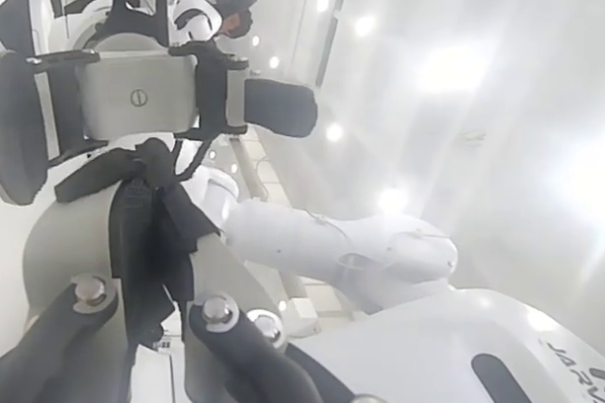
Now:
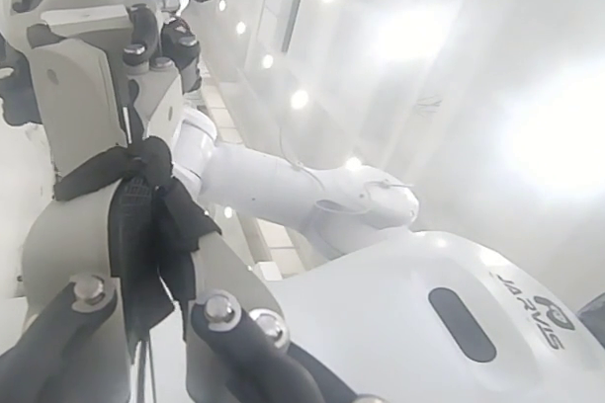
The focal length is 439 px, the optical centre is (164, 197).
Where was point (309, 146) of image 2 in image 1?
[345, 180]
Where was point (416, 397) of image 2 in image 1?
out of view
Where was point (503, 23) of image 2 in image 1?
[549, 56]
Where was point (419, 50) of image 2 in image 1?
[459, 84]
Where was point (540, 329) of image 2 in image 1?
out of view
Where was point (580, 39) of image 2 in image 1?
out of view
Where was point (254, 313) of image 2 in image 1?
on the gripper
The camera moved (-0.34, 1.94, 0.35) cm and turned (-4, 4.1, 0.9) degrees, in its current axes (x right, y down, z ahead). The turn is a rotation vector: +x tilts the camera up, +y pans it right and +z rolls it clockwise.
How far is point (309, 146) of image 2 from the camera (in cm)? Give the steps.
Match in image 1: (345, 180)
Lens distortion: small
Corrected for the turn = (345, 180) rotated by (4, -4.1, -0.9) degrees = (310, 147)
Disparity in x = 310 - 309 = 1 px, too small to triangulate
Estimated depth ≈ 574.0 cm
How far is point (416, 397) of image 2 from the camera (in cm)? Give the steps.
Match in image 1: out of view, so can't triangulate
Estimated depth ≈ 33.9 cm
